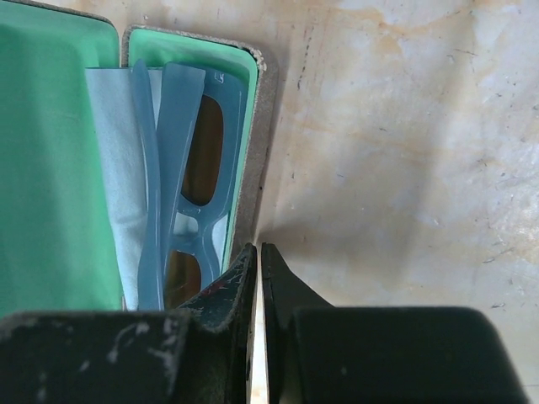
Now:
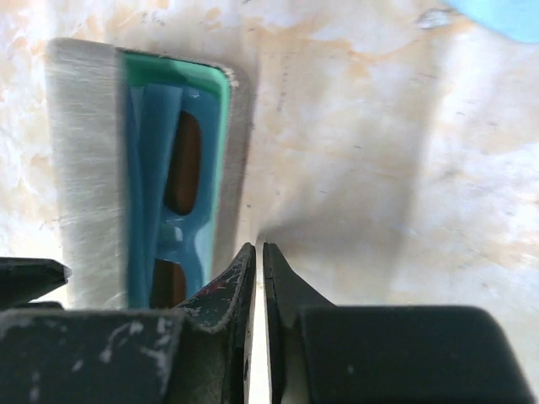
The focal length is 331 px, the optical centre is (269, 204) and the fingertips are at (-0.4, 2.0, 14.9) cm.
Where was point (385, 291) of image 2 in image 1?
[402, 283]
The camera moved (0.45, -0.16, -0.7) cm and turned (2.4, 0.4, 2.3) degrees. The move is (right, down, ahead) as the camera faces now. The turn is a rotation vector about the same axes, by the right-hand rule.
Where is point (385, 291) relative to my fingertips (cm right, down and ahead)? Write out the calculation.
Match in image 1: (402, 283)
Lens distortion: small
Corrected for the turn = (402, 283) rotated by (-2.4, -0.4, -2.3) degrees = (404, 292)
Disparity in x = 404 − 385 = 19 px
Pixels from centre = 404 − 269 = 135 px
Depth = (focal length × move right − pixels from centre × move ahead) / disparity = (331 × 0.45 − 135 × (-0.7)) / 19 = (148.95 − (-94.5)) / 19 = 243.45 / 19 = 12.8 cm
Right of the camera = (x − centre x) × depth / focal length = (385 − 269) × 12.8 / 331 = 4.5 cm
Down from the camera = (y − centre y) × depth / focal length = (291 − 204) × 12.8 / 331 = 3.4 cm
From the fingertips = (right, down, depth) − fingertips = (4.5, 3.4, 12.8) − (-0.4, 2.0, 14.9) = (4.9, 1.4, -2.1) cm
Between the fingers? maybe
